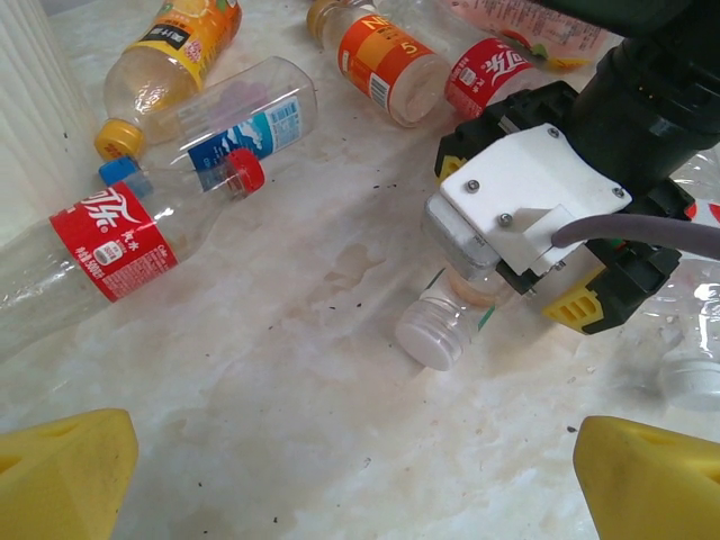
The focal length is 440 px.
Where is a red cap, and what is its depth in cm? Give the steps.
Pixel: (249, 168)
Edges: (237, 150), (258, 188)
Apparent size = √((258 - 237)² + (188 - 150)²) = 43 px
True size ≈ 2.9 cm
Depth = focal length × true size / apparent size = 440 × 2.9 / 43 = 29.7 cm
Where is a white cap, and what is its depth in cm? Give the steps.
Pixel: (689, 381)
Edges: (689, 359), (689, 408)
Apparent size = 408 - 359 = 49 px
True size ≈ 2.7 cm
Depth = focal length × true size / apparent size = 440 × 2.7 / 49 = 24.2 cm
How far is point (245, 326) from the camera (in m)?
0.283
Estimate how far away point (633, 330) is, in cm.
29.2
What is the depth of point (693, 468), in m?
0.069
